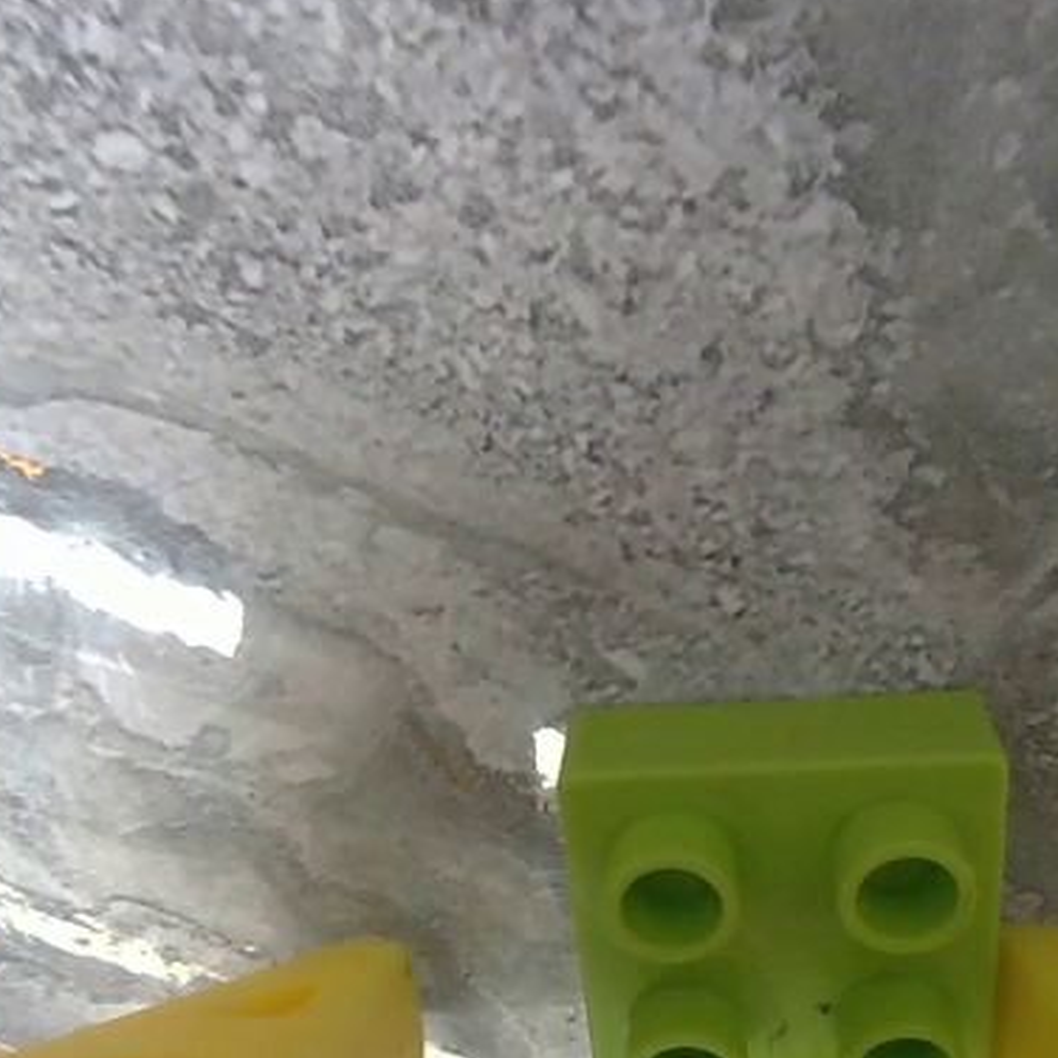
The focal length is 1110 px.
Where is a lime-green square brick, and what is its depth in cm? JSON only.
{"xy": [785, 864], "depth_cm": 7.7}
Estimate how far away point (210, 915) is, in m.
0.094
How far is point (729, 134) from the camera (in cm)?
6.9
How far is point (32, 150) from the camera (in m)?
0.070
